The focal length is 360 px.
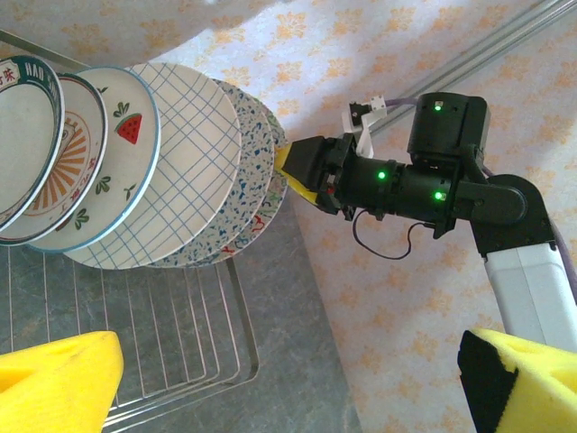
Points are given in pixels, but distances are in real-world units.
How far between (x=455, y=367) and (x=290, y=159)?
544 millimetres

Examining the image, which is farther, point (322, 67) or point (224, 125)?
point (322, 67)

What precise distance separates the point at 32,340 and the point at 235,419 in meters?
0.282

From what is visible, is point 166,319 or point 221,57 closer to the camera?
point 166,319

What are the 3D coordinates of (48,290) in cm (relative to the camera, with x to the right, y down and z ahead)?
(-26.2, 8.1, 39.0)

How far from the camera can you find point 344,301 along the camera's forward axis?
827 millimetres

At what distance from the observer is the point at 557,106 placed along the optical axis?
61.6 centimetres

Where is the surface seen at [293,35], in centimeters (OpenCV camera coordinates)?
(1.5, -28.3, 55.0)

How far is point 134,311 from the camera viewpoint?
45.5 cm

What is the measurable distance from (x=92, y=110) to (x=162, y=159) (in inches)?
3.39

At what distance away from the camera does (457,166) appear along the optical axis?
33.5cm

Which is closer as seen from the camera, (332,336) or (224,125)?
(224,125)

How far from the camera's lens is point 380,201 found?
1.193ft

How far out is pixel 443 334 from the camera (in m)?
0.689

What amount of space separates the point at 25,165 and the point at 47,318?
17.3 cm

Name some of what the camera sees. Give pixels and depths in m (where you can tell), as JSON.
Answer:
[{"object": "speckled plates", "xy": [254, 162], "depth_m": 0.415}, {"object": "watermelon plate", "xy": [104, 166]}, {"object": "grid plate", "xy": [181, 162], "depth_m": 0.391}, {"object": "wall", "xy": [379, 46], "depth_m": 0.619}]

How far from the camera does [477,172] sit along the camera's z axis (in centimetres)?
32.8

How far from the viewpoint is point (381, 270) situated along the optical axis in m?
0.781
